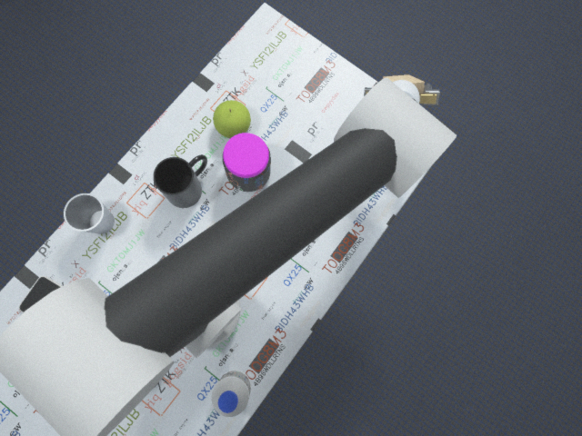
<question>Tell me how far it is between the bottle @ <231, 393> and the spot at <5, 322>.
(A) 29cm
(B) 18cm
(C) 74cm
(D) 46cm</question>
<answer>(D)</answer>
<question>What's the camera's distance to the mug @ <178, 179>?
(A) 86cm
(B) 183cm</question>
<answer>(A)</answer>
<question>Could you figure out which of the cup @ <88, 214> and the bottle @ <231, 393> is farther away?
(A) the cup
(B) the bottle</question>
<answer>(A)</answer>
